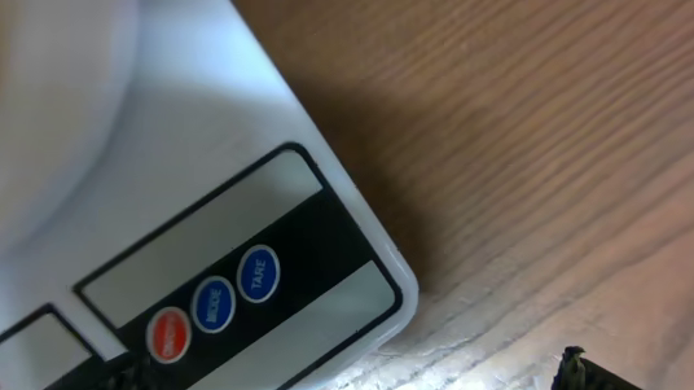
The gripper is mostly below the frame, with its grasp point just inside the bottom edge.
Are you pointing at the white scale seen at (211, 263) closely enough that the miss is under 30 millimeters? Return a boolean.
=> false
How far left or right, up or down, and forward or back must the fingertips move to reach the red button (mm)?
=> 49 left; 2 up; 16 forward
